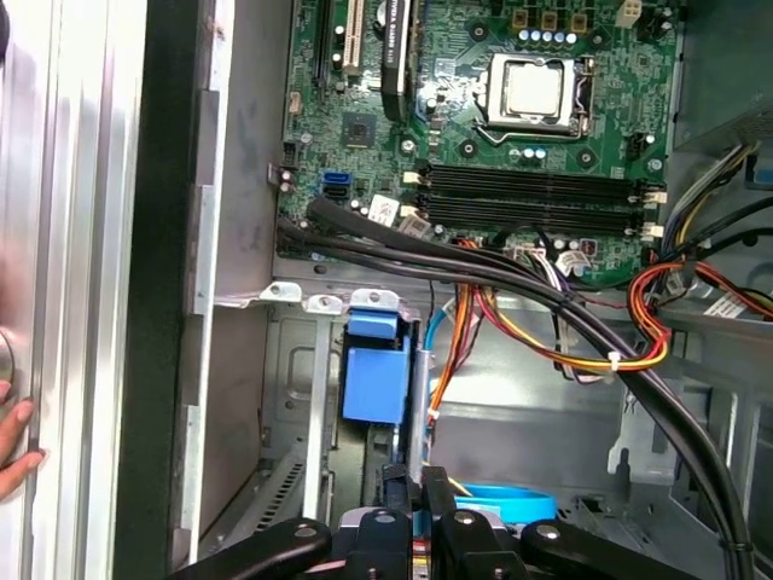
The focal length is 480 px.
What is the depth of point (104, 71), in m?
0.33
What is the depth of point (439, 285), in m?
0.31
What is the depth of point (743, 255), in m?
0.31
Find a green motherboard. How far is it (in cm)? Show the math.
Pixel: (339, 132)
Edge pixels: (287, 107), (667, 130)
Size in pixels = √((667 - 287)² + (130 - 107)²) = 381 px
Real size ≈ 24.4 cm
Depth = focal length × real size / size in pixels = 480 × 24.4 / 381 = 30.7 cm
